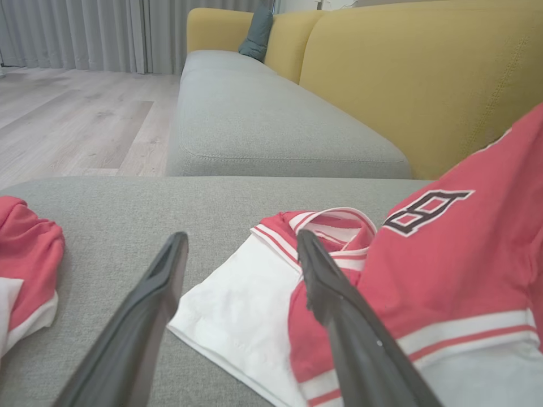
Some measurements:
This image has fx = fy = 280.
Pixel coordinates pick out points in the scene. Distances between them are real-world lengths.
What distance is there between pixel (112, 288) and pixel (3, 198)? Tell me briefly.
Roughly 0.130 m.
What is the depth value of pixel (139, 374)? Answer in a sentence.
The depth is 0.058 m.
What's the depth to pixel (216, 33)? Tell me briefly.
Somewhere near 2.409 m.
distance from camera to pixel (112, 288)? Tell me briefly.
Looks like 0.195 m.
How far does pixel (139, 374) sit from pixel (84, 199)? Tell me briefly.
About 0.303 m, straight-line.
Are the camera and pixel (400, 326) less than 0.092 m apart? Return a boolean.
False
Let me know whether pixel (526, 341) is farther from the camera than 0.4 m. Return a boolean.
False
